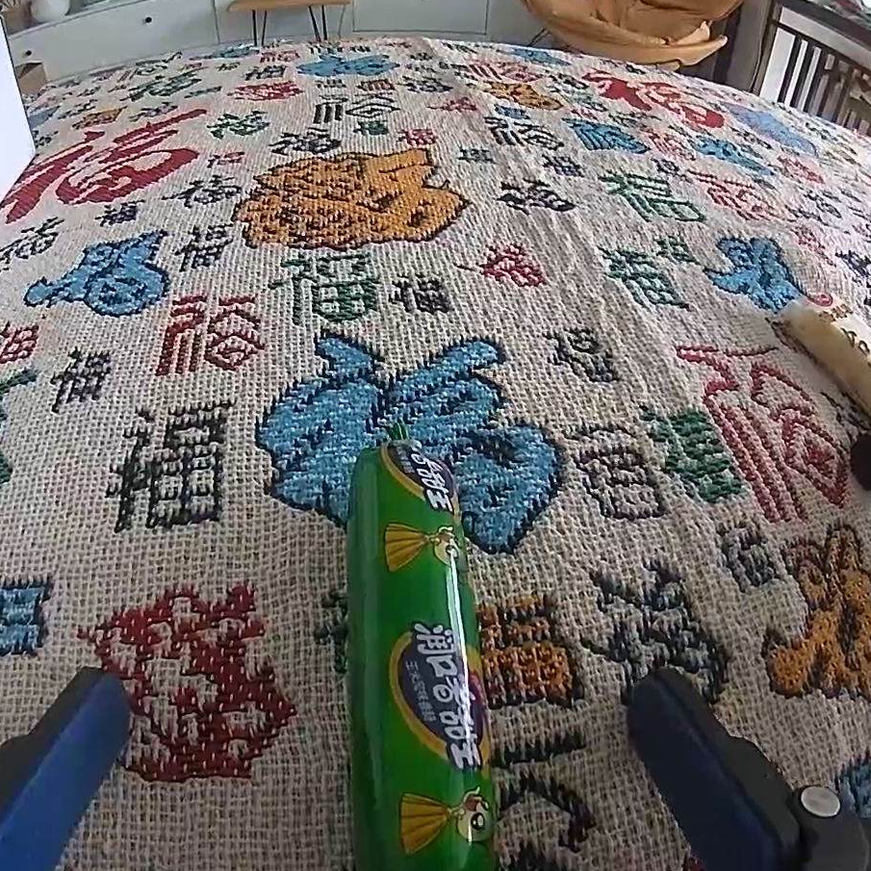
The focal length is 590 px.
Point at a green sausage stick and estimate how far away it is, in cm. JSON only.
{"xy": [417, 660], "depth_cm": 9.4}
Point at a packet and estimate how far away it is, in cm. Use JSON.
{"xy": [850, 352], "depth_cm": 15.6}
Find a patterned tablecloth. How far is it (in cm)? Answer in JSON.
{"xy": [369, 227], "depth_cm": 20.5}
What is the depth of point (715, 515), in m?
0.133
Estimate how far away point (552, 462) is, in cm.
14.3
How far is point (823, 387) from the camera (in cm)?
16.3
